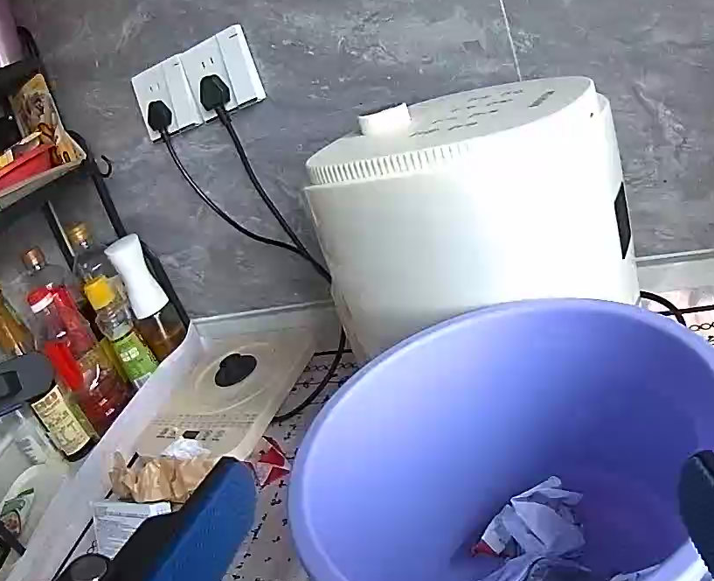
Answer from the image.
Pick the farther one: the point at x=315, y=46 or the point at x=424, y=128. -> point at x=315, y=46
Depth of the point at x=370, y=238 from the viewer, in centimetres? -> 31.7
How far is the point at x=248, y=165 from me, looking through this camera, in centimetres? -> 58.6
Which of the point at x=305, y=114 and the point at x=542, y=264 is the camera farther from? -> point at x=305, y=114
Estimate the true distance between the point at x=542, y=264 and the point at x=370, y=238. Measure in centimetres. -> 10.1
